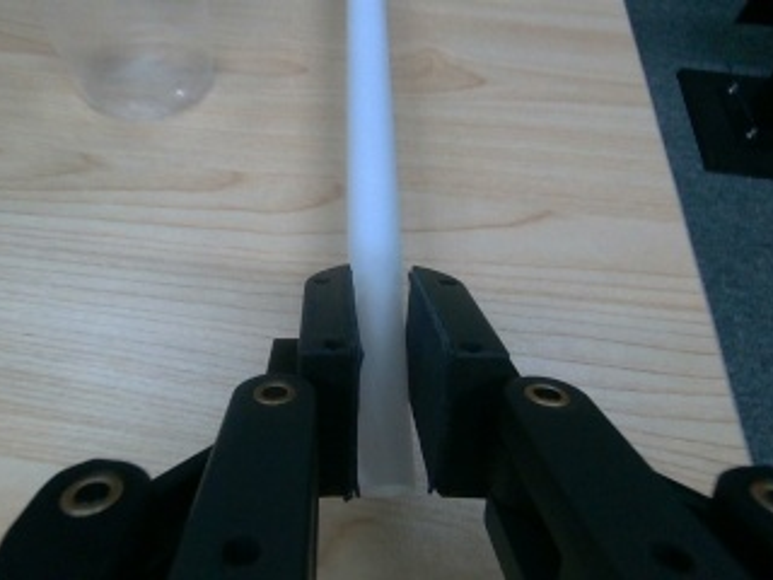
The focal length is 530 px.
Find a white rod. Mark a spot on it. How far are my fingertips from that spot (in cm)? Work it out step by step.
Where the fingertips would meet: pixel (369, 320), depth: about 11.2 cm
White rod: pixel (373, 204), depth: about 12.6 cm
Forward = object depth - fingertip depth = 12.6 - 11.2 = 1.4 cm
Right of the fingertips: about 0.2 cm
Down from the fingertips: about -2.7 cm
Straight-line distance = sqrt(forward^2 + right^2 + down^2) = sqrt(1.4^2 + 0.2^2 + (-2.7)^2) = 3.0 cm
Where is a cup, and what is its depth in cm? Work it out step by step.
Position in the image: (131, 42)
Edge pixels: (64, 60), (211, 60)
Size in the image = 211 - 64 = 147 px
Real size: about 4.7 cm
Distance from the camera = focal length * real size / size in the image = 530 * 4.7 / 147 = 16.9 cm
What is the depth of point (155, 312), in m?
0.143
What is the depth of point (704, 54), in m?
1.204
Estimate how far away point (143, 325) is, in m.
0.141
